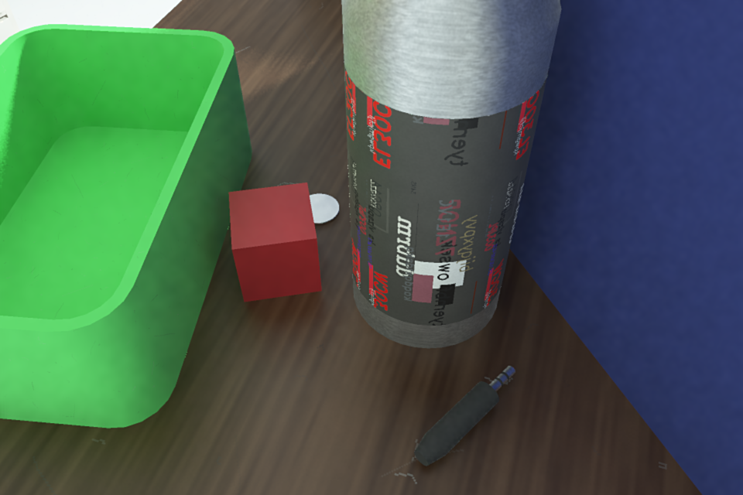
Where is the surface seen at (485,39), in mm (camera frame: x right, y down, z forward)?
(28, -51, 164)

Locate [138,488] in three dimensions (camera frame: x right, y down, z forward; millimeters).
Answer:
(-77, 80, 222)

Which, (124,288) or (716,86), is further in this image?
(124,288)

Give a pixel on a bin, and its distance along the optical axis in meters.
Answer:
(96, 205), 0.309 meters

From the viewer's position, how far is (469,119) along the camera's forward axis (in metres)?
0.179

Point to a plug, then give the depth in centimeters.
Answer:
[460,419], 22.8 centimeters

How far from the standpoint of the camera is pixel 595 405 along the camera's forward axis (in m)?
0.242

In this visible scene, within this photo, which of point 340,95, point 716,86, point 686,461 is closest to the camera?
point 716,86

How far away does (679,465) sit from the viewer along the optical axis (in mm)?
227

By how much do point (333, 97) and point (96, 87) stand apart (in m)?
0.122

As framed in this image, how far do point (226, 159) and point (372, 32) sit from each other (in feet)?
0.454

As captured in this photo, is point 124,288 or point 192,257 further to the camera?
point 192,257

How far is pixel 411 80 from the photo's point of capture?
173mm

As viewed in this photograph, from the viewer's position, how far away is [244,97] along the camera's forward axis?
1.215 ft

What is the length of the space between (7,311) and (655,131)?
0.807 ft

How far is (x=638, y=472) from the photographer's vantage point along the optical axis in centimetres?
22.5

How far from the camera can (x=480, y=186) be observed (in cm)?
19.9

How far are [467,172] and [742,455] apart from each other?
116mm

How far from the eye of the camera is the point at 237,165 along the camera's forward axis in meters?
0.312
